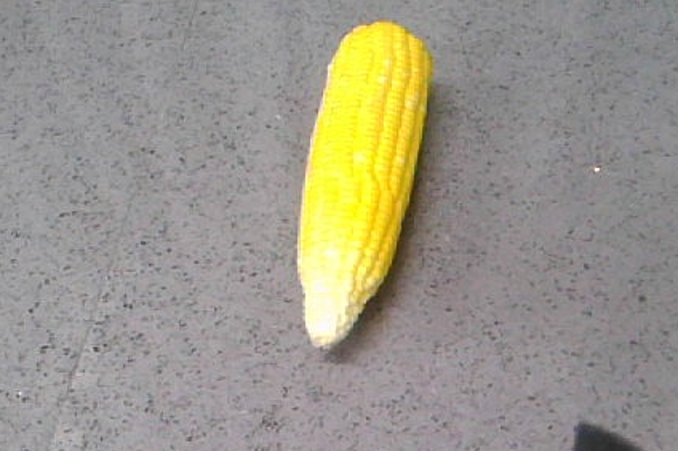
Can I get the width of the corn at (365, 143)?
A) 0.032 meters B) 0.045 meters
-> B
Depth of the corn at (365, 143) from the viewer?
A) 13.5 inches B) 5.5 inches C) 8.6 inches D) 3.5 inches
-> A
